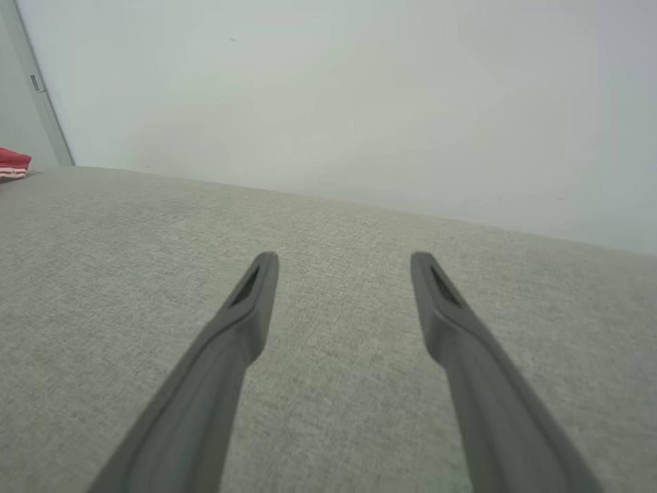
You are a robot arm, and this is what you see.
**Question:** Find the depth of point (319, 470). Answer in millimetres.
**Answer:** 108mm

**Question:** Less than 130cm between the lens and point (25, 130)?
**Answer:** yes

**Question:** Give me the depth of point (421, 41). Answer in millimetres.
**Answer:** 398mm

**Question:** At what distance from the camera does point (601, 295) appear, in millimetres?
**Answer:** 186mm

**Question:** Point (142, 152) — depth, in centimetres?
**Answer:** 70.8cm

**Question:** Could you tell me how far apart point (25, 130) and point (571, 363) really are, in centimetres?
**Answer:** 103.7cm

